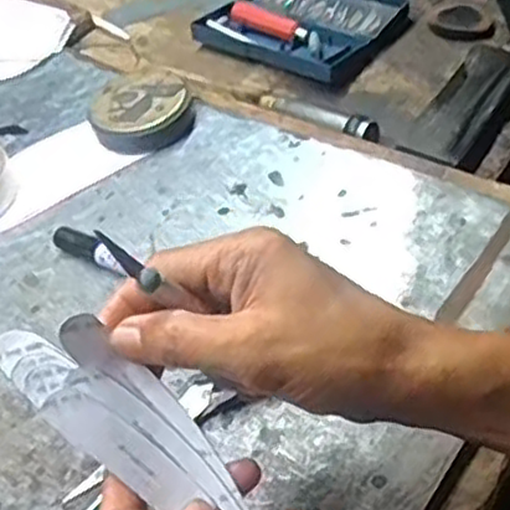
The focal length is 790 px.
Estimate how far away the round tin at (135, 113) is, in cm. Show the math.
Endpoints: (88, 113), (195, 113)
Physical size ~ 8.2 cm
Size in pixels = 195 - 88 = 107 px
Distance from the camera = focal length * physical size / size in pixels = 790 * 8.2 / 107 = 60.5 cm
